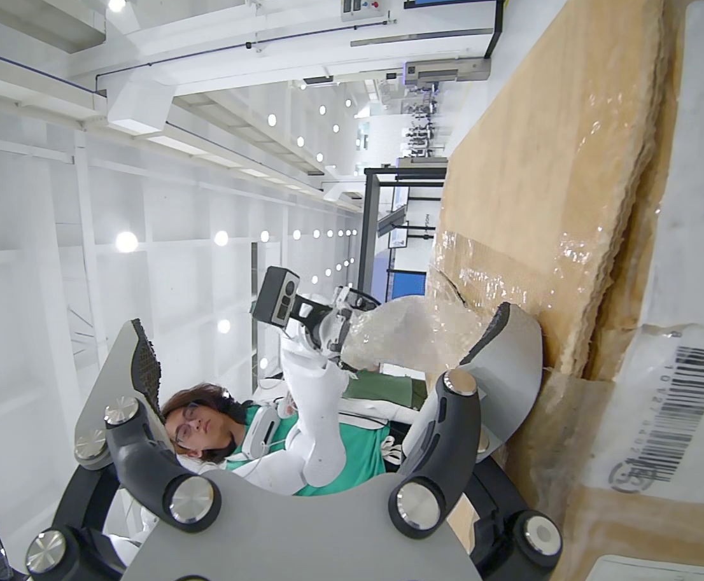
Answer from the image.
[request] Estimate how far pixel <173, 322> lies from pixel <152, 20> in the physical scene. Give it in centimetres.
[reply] Straight line: 365.7 centimetres.
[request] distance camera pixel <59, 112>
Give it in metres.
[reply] 2.679 metres or so.
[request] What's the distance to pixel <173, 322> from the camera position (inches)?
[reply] Approximately 152.3 inches.
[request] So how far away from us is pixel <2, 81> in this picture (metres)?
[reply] 2.031 metres, roughly.
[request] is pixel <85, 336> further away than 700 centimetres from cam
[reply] No.
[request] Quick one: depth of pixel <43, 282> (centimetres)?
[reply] Pixel <43, 282> sits about 262.4 centimetres away.
